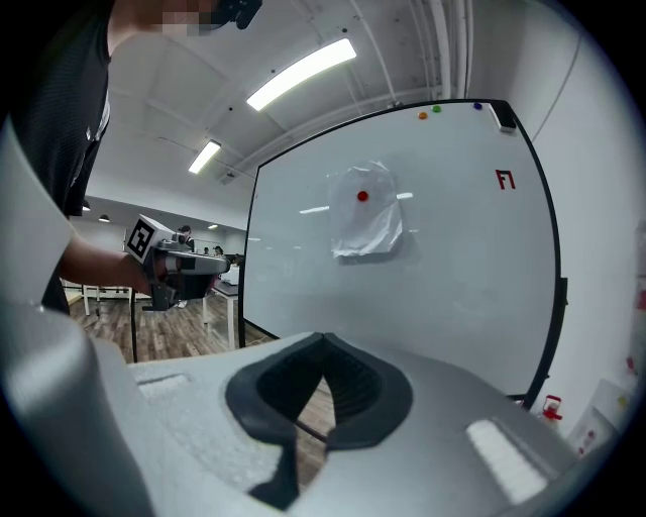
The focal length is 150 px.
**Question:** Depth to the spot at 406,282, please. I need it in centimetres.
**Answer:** 36.0

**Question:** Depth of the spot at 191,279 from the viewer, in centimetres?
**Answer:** 22.7

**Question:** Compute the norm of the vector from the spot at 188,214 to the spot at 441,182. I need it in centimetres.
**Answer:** 481.6

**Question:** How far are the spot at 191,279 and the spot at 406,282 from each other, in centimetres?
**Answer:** 47.4

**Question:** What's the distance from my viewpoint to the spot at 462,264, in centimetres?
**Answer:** 29.0

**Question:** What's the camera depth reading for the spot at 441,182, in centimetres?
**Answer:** 32.7

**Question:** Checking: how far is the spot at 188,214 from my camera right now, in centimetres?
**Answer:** 310.0

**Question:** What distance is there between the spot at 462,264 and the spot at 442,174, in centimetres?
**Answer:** 24.5

